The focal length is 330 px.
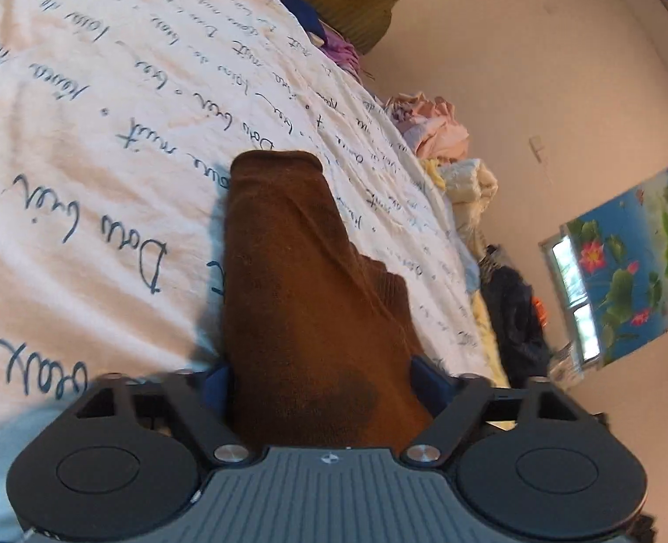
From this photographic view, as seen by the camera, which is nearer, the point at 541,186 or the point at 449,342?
the point at 449,342

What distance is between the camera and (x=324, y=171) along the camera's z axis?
302mm

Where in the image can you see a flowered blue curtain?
(626, 260)

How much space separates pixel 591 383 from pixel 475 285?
7.484 feet

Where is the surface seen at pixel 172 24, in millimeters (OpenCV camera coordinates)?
(-130, -204, 186)

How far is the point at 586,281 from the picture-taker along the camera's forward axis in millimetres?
1739

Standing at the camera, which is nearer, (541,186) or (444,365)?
(444,365)

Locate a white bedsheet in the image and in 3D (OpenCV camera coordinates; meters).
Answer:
[91,119], at (-0.109, -0.070, 0.106)

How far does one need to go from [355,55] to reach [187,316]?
3.513ft

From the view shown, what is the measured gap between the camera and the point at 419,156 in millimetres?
811

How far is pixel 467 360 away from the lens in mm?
391

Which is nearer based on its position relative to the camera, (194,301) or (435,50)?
(194,301)

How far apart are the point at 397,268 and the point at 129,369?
11.34 inches

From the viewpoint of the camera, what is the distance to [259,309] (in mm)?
128

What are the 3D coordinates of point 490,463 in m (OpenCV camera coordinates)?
(0.032, 0.039, 0.052)

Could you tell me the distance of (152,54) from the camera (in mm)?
159

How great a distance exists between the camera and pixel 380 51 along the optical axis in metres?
1.824

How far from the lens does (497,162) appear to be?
5.847 feet
